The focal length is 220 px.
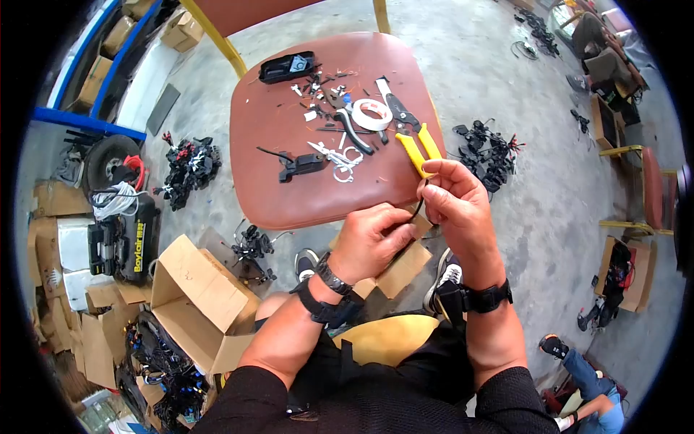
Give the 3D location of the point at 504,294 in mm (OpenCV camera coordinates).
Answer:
(207, 100, 238)

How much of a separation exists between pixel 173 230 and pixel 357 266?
1129mm

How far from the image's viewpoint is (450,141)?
2.428ft

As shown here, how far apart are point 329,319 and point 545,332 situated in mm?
1185

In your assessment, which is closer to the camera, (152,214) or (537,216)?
(537,216)

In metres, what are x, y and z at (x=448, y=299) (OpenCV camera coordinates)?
(0.131, 0.107, 0.272)

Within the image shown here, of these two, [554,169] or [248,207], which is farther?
[554,169]

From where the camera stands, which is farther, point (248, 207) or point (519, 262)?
point (519, 262)

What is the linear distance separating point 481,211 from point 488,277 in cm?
9.6

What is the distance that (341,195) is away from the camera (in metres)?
0.342

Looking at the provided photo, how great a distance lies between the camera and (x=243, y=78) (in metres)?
0.375

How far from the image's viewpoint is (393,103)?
32.5cm

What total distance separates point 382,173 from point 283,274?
2.171ft

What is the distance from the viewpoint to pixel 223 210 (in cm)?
85.7

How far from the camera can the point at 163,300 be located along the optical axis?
2.044 ft

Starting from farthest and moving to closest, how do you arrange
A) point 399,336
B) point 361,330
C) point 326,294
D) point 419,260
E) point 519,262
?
point 519,262
point 419,260
point 361,330
point 399,336
point 326,294

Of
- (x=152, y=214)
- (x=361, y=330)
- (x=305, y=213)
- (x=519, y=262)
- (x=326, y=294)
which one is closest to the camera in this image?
(x=326, y=294)

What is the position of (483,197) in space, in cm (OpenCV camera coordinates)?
(15.8, -2.8, 23.4)

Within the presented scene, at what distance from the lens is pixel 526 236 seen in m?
0.715

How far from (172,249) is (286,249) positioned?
461mm

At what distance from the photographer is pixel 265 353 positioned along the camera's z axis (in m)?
0.269

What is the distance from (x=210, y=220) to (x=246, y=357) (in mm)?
843

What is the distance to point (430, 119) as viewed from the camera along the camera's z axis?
328 mm
